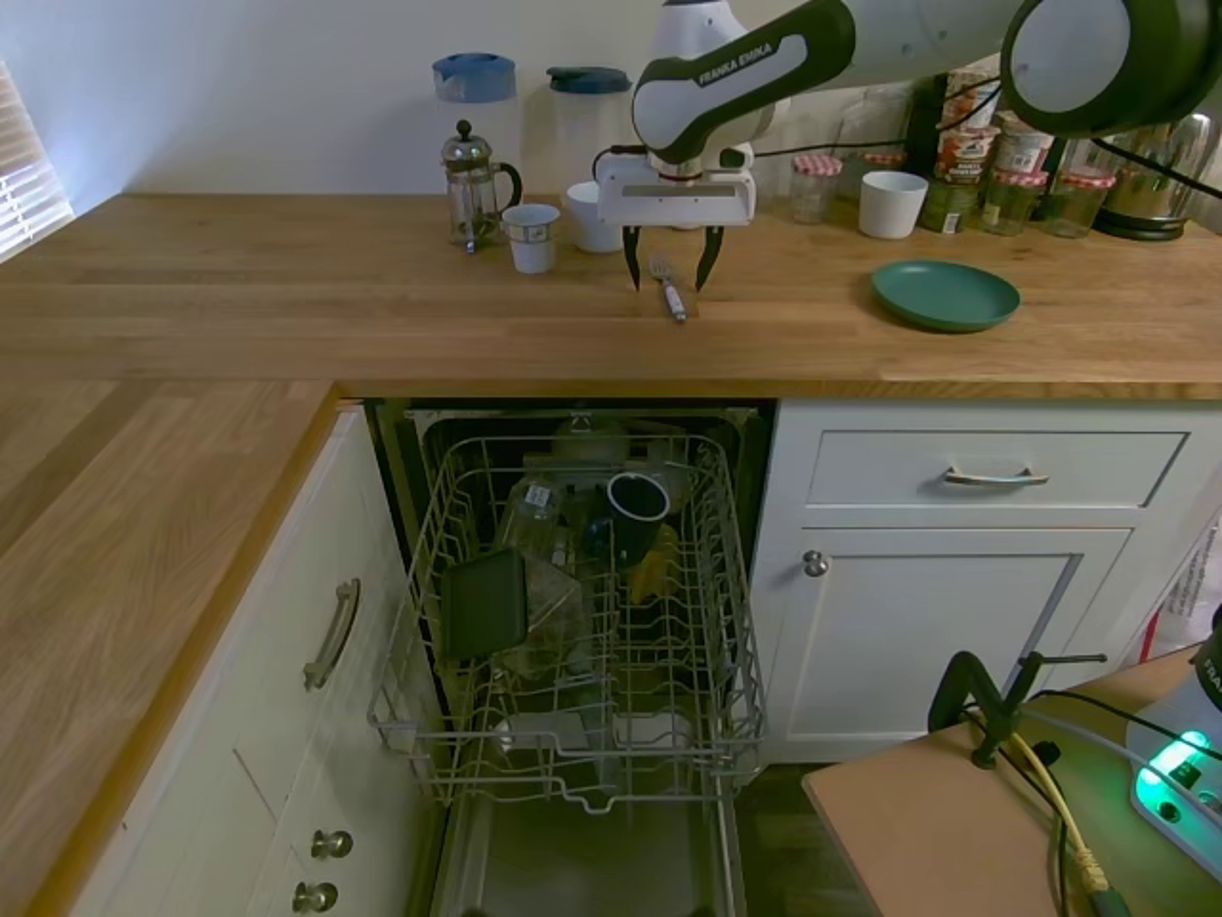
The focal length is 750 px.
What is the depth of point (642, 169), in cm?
91.4
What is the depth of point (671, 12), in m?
0.795
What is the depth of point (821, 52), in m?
0.612
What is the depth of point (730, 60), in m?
0.669
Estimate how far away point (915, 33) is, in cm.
58.4
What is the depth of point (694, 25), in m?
0.790
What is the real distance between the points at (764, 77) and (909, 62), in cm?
11.8
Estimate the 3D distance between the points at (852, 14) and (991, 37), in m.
0.106
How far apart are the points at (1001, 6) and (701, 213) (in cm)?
44.8
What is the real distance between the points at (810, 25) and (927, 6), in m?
0.088
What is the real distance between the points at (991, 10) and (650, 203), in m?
0.461
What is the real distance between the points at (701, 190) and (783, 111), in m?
0.160
